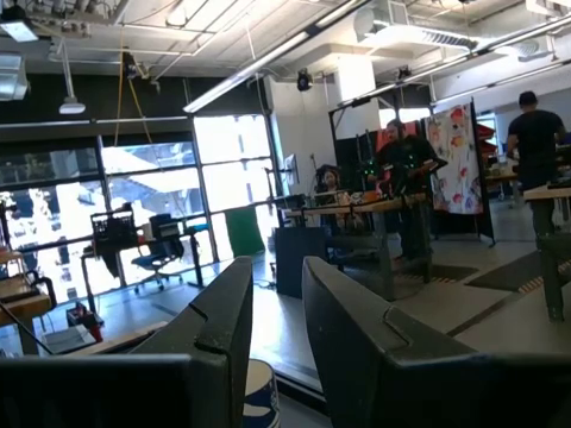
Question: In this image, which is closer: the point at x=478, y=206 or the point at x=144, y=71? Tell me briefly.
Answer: The point at x=478, y=206.

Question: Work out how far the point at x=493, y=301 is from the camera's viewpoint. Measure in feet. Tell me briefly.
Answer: The point at x=493, y=301 sits about 7.4 feet away.

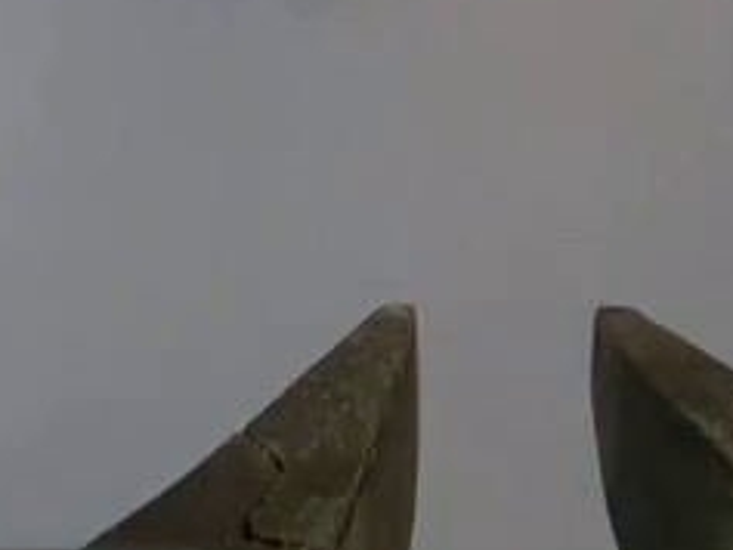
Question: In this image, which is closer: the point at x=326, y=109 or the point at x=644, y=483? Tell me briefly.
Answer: The point at x=644, y=483.

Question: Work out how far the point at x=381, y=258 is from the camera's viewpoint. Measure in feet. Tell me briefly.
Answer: The point at x=381, y=258 sits about 1.2 feet away.

